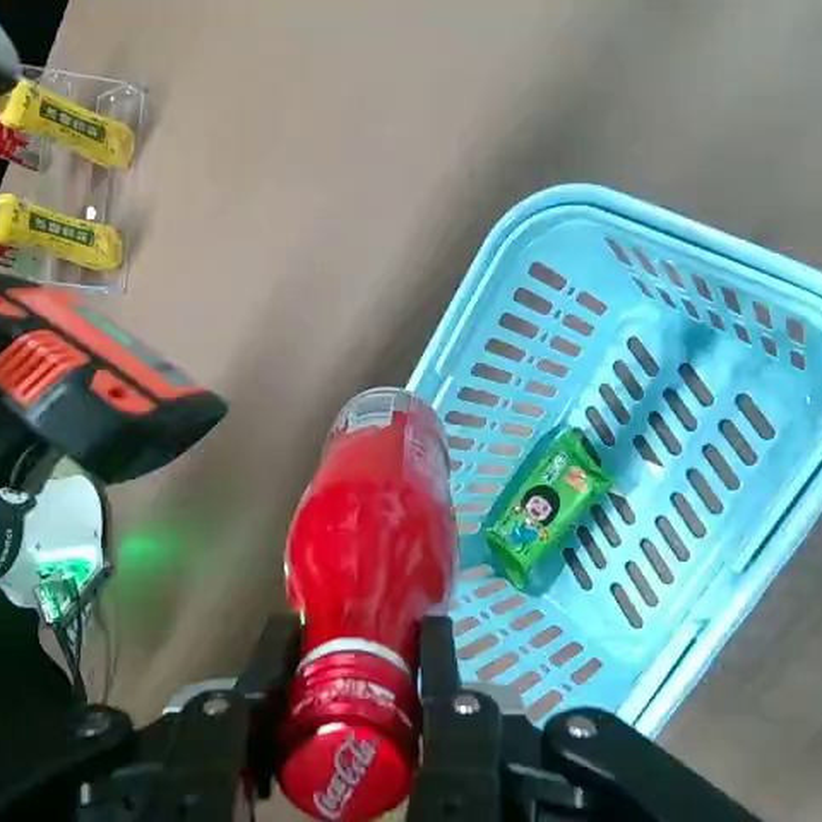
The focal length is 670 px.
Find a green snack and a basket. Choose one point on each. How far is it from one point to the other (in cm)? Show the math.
Green snack: at (564, 480), depth ≈ 52.8 cm
Basket: at (721, 372), depth ≈ 49.3 cm
Offset in the image plane ≈ 13.8 cm
Depth offset = 52.8 - 49.3 = 3.5 cm
Total distance = √(offset in the image plane² + depth offset²) = √(13.8² + 3.5²) = 14.2 cm
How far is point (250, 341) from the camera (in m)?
0.801
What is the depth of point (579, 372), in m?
0.545
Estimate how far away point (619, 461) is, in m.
0.533
